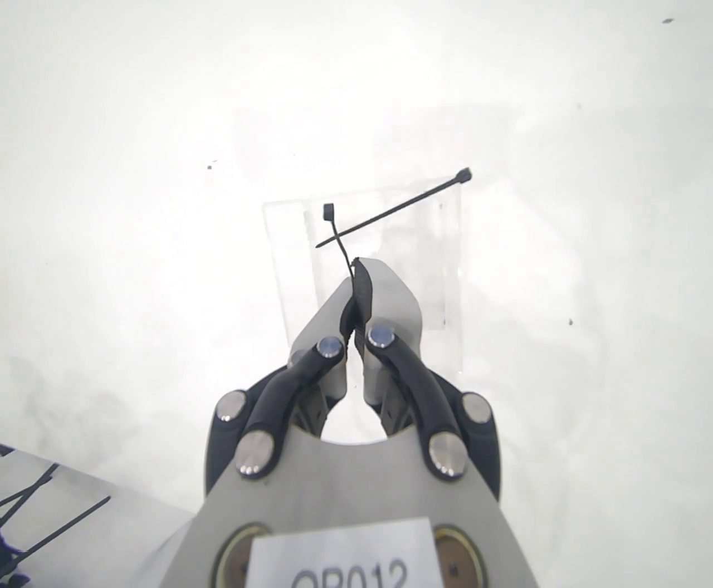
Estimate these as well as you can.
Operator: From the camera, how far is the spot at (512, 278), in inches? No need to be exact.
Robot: 5 in
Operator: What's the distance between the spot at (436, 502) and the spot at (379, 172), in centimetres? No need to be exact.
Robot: 14 cm
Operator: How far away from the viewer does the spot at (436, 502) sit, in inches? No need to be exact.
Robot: 2 in
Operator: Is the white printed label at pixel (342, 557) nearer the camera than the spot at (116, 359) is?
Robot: Yes
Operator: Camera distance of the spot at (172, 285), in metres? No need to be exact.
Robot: 0.19 m
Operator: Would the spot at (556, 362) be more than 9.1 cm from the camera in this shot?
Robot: Yes
